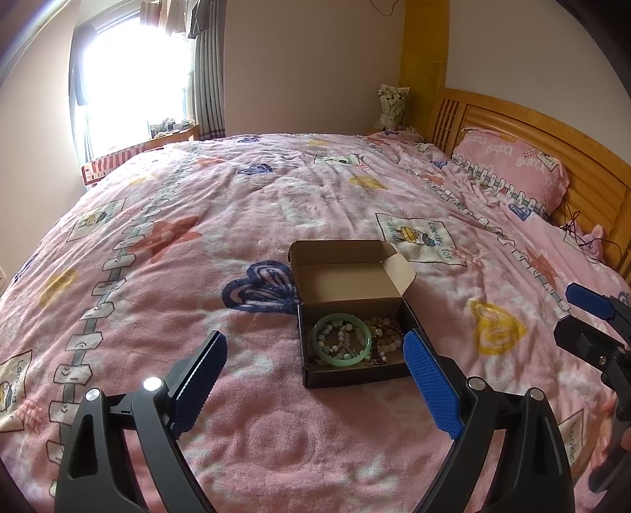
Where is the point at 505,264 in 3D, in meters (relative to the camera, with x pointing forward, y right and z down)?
(0.446, 0.457, -0.016)

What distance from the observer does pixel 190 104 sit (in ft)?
5.867

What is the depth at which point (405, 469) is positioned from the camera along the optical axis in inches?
6.67

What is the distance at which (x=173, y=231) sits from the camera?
0.443 meters

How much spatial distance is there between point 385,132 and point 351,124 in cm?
49.8

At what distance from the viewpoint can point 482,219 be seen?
0.613 m

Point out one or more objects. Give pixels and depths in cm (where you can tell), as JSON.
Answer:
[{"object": "pink bedspread", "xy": [197, 236], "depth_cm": 43.1}, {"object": "small black cardboard box", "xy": [355, 315], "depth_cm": 32.2}, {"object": "green bangle", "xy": [342, 340]}]

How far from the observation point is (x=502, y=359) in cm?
26.3

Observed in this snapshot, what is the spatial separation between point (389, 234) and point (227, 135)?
6.040ft

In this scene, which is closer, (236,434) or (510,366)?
(236,434)

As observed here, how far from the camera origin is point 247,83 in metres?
1.421

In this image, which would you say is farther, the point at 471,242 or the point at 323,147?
the point at 323,147

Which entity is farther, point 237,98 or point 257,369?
point 237,98

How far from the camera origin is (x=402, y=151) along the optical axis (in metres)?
1.121

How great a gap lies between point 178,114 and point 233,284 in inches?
101.69

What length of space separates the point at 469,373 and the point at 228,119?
83.83 inches

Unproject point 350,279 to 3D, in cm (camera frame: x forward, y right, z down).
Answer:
(35.8, 5.4, 1.2)

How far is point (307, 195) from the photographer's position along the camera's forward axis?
0.598m
